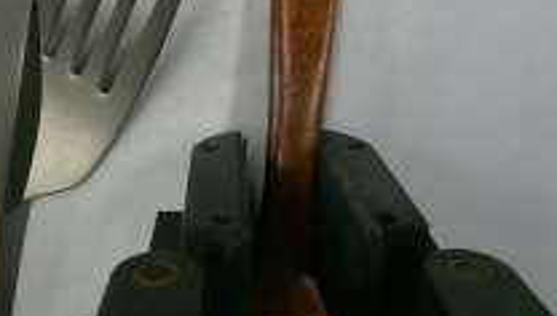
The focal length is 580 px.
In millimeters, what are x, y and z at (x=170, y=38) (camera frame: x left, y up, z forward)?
(20, 22, 105)

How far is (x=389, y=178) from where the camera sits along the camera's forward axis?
0.271 feet

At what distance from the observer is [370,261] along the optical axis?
0.238 feet

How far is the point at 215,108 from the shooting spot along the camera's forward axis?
0.107 meters

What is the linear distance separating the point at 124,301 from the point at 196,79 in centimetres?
5.5

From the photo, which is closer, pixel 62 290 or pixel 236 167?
pixel 236 167

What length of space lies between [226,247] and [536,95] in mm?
72

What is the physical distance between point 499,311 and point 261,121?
5.1 centimetres

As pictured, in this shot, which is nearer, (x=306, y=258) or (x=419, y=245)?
(x=419, y=245)

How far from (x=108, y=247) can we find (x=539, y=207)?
0.082 m

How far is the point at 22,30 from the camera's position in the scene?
0.098m

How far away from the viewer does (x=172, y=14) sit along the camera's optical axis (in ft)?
0.338

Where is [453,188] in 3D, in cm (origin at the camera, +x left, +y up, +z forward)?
(-3.3, -0.6, 11.3)

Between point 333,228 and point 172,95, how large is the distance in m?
0.040

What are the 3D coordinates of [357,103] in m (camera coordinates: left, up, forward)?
(-0.014, 0.010, 0.109)

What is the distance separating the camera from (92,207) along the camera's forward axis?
0.108 metres

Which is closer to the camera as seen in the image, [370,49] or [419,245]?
[419,245]

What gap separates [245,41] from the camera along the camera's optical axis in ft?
0.347

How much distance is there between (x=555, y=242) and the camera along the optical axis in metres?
0.116

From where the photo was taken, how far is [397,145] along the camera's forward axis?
0.364ft
